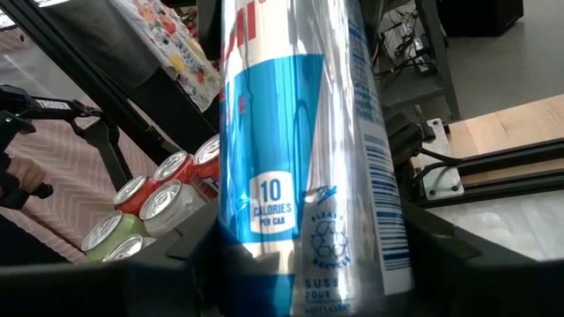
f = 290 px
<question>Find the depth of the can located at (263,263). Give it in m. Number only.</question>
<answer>0.069</answer>
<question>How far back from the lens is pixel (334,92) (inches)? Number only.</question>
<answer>3.1</answer>
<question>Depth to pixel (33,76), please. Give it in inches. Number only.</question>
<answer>38.8</answer>
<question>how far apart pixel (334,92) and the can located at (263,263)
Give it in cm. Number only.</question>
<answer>4.8</answer>
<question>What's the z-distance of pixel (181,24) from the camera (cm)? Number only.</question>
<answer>295.0</answer>
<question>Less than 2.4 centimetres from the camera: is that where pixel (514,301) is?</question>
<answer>Nope.</answer>
